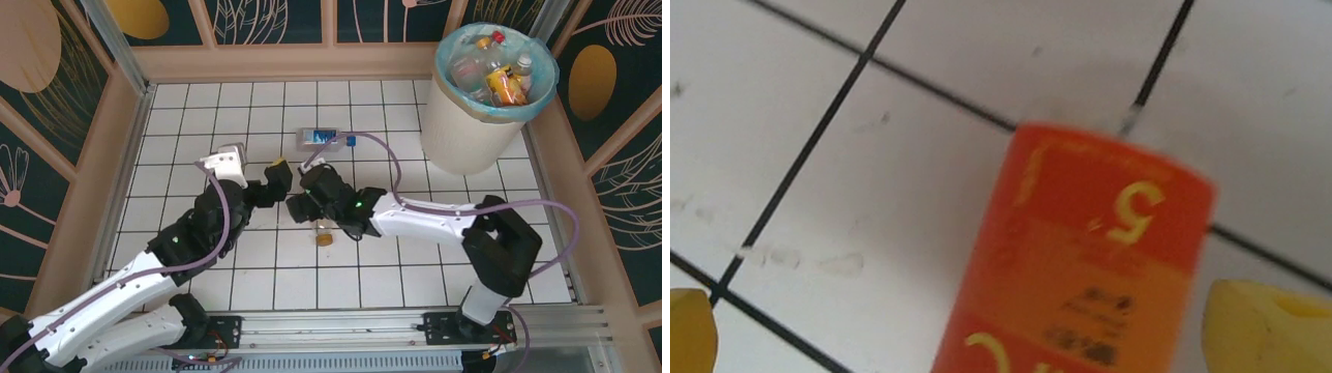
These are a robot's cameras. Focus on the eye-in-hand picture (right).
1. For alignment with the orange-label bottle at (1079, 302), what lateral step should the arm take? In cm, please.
Right: 2.9 cm
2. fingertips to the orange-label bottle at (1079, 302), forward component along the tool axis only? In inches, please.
1.3 in
